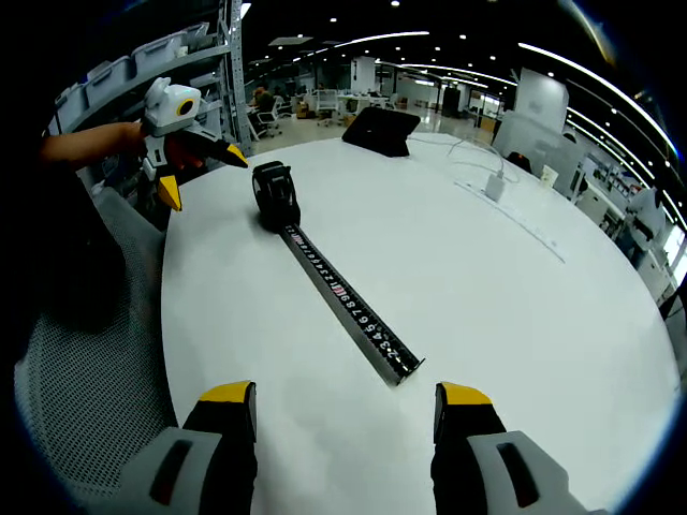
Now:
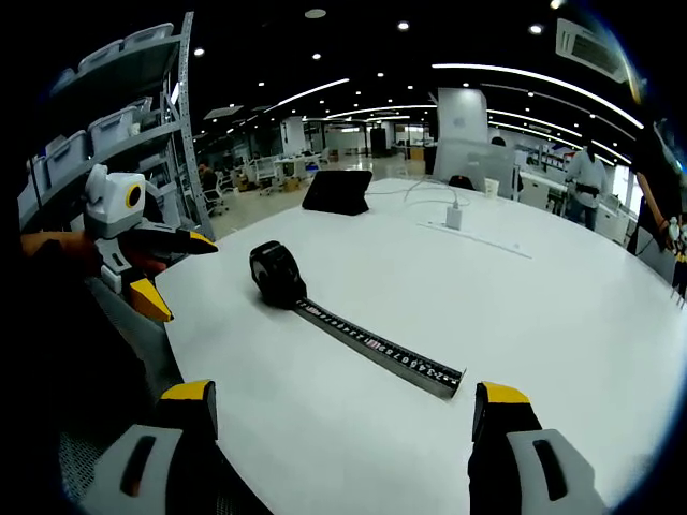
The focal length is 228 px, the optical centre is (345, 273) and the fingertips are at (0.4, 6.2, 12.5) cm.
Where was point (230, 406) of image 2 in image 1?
[182, 308]
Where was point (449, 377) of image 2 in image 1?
[402, 361]
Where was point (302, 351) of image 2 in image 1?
[271, 276]
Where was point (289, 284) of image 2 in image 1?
[283, 208]
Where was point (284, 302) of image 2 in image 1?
[273, 223]
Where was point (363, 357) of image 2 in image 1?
[323, 301]
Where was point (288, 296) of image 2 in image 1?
[277, 219]
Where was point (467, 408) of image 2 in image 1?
[420, 403]
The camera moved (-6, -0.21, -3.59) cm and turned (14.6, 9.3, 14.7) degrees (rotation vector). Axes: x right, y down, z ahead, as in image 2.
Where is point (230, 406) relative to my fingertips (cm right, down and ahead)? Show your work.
In image 1: (182, 308)
Lens distortion: too large to triangulate
Estimated depth ~ 18.7 cm
Right of the camera ~ -12.1 cm
Down from the camera ~ 14.0 cm
Offset = (right, down, depth) - fingertips = (-12.1, 14.0, 18.7) - (0.4, 6.2, 12.5) = (-12.5, 7.8, 6.2) cm
Would the fingertips close on that exact spot? no
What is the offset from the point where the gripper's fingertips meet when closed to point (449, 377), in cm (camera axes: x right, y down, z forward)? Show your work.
In image 1: (402, 361)
Lens distortion: too large to triangulate
Estimated depth ~ 18.7 cm
Right of the camera ~ 10.0 cm
Down from the camera ~ 10.1 cm
Offset = (right, down, depth) - fingertips = (10.0, 10.1, 18.7) - (0.4, 6.2, 12.5) = (9.6, 3.9, 6.2) cm
Would the fingertips close on that exact spot? no
